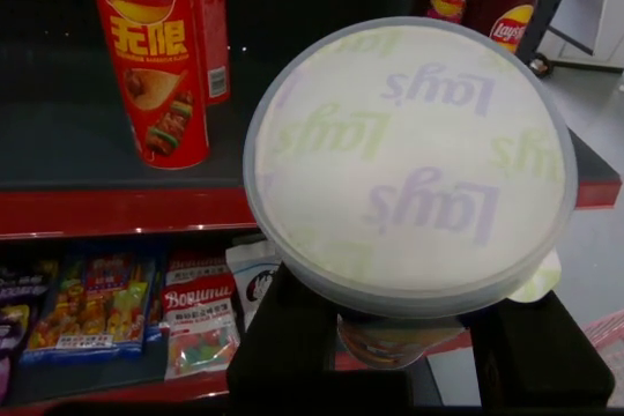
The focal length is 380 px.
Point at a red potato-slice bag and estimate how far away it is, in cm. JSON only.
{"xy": [199, 312], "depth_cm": 68.0}
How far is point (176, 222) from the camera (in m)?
0.360
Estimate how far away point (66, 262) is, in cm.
69.4
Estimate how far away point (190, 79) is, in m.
0.322
